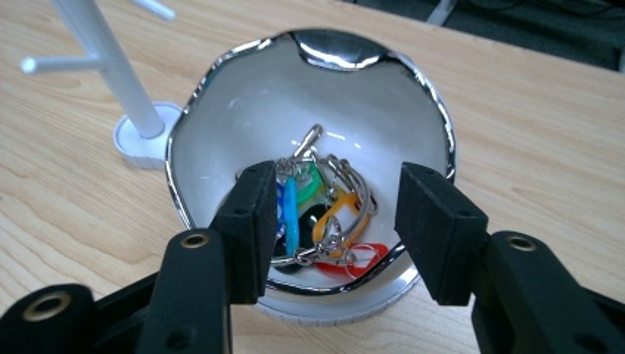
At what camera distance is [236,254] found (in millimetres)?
77

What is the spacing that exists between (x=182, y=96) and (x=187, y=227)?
191 millimetres

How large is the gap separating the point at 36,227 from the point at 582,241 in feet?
1.233

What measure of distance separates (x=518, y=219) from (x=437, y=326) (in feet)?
0.320

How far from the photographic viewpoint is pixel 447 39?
327 millimetres

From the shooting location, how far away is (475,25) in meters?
1.390

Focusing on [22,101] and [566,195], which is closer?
[566,195]

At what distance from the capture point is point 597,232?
0.703ft

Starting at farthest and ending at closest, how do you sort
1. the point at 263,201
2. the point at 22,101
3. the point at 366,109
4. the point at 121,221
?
the point at 22,101, the point at 121,221, the point at 366,109, the point at 263,201

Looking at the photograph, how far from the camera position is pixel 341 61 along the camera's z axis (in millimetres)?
137

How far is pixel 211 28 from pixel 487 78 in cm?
28.6

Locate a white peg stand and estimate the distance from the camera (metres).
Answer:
[111, 67], 0.195 metres

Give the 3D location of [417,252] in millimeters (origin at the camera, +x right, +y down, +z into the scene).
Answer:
(30, 21, 90)

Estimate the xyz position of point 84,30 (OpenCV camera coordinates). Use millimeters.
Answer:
(-125, -81, 175)

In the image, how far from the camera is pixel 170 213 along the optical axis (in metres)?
0.229

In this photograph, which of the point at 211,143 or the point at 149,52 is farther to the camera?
the point at 149,52

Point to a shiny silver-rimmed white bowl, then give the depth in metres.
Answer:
[221,111], 0.173 metres

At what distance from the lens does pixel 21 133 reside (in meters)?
0.274

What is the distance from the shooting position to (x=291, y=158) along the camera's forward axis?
20.1cm
